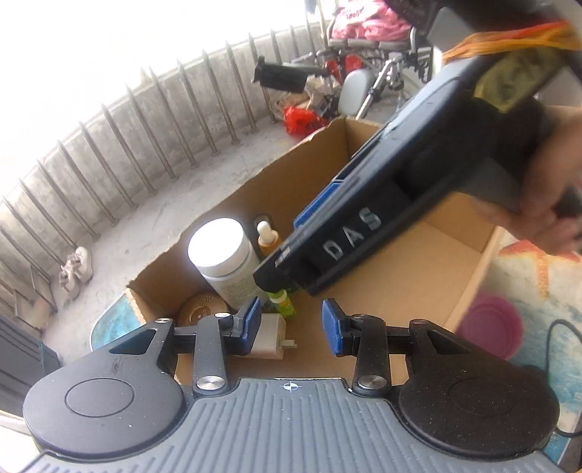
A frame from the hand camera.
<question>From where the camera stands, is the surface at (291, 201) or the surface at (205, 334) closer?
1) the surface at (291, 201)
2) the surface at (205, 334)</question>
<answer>2)</answer>
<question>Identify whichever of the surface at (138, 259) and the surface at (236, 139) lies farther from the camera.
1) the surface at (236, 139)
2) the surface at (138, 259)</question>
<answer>1)</answer>
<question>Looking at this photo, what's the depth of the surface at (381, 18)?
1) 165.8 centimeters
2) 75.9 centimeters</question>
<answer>2)</answer>
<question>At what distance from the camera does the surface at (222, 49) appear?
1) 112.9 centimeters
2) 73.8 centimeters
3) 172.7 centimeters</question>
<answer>1)</answer>
